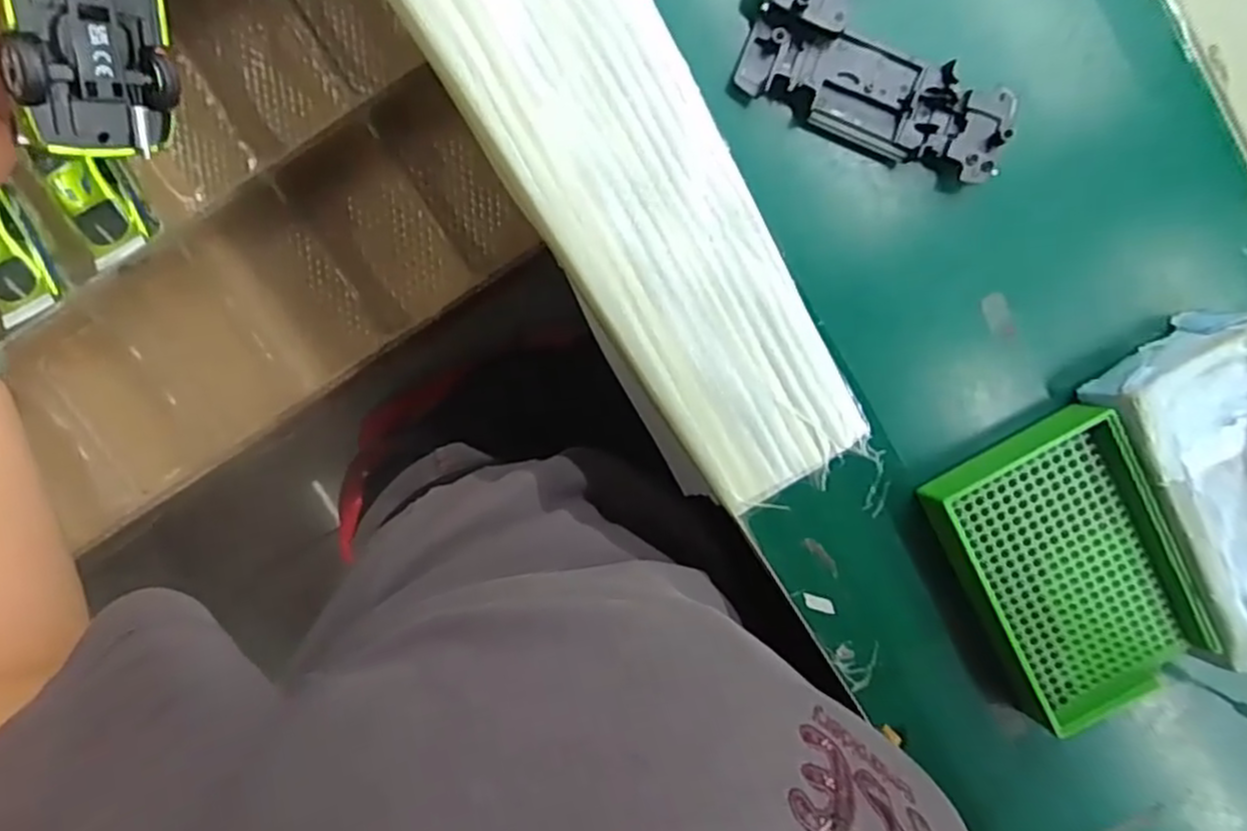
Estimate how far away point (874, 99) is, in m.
0.32
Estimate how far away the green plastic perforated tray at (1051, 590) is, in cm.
34.9
